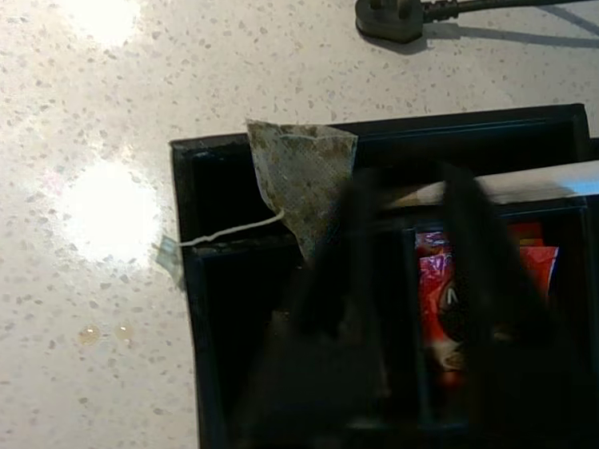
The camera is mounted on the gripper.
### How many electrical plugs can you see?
One

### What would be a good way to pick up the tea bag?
Gently, by its string or tag

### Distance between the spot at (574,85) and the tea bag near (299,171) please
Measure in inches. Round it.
9

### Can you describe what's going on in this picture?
A black compartmented tray sits on a pale speckled countertop, with a stained tea bag draped over one of its dividers and red packets in one section. Dark, blurry gripper fingers reach in from the bottom, and a white stick-like item lies across the right side. A black plug with its cable rests on the counter at the top.

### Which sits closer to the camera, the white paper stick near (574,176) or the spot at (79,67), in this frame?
white paper stick near (574,176)

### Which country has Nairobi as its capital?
Kenya

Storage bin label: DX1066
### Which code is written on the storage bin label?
The storage bin label reads DX1066.

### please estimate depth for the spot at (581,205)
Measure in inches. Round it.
8

